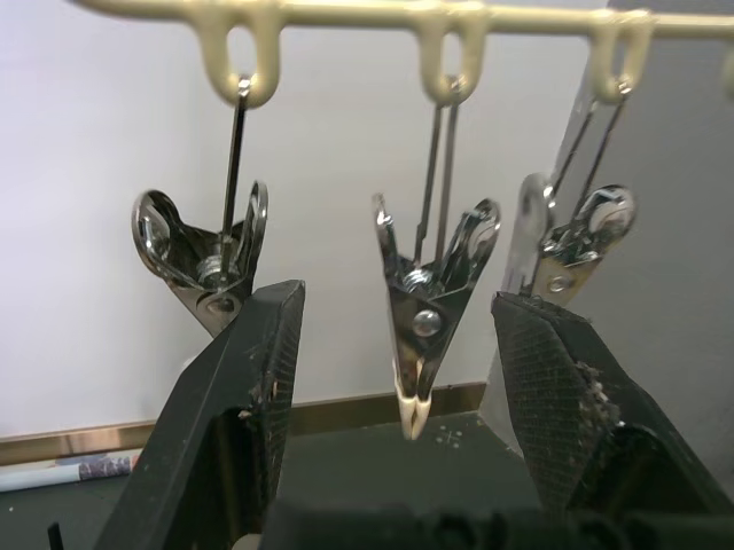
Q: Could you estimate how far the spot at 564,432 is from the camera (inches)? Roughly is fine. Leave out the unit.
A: 3
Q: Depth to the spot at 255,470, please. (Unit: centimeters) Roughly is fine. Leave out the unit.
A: 7
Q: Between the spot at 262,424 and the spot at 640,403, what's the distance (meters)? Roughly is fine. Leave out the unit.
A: 0.05
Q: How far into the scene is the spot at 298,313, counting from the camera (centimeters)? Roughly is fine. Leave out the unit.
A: 9
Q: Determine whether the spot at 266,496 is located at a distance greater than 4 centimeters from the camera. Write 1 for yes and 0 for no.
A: 1
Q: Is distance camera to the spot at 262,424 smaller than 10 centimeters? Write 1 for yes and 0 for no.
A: 1
